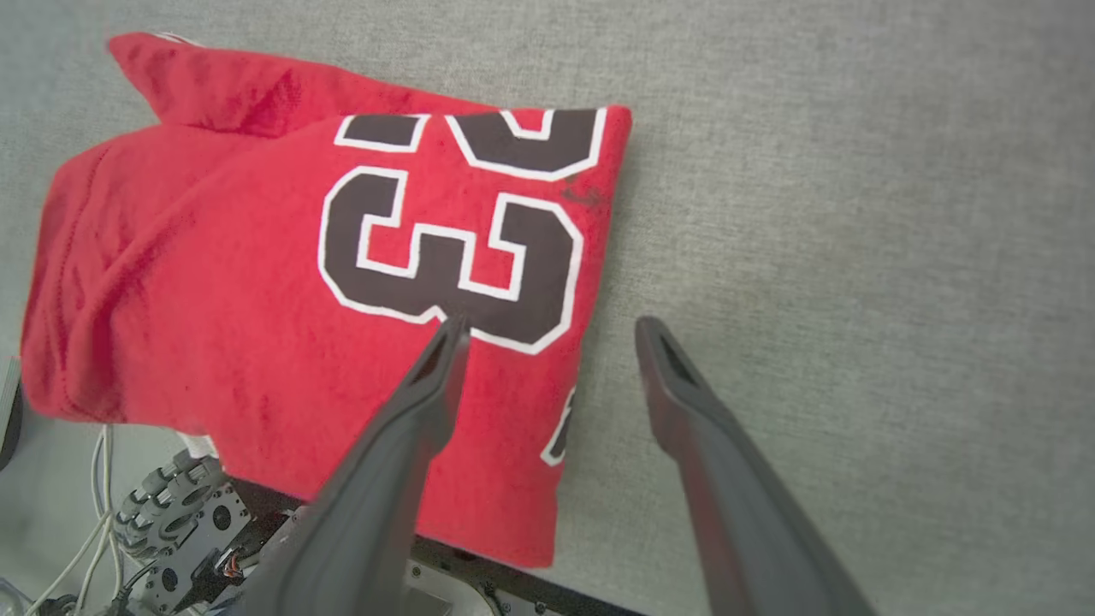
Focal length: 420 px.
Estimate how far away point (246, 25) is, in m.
0.19
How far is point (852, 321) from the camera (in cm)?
12.7
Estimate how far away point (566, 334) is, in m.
0.12
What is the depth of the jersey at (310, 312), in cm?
15.9
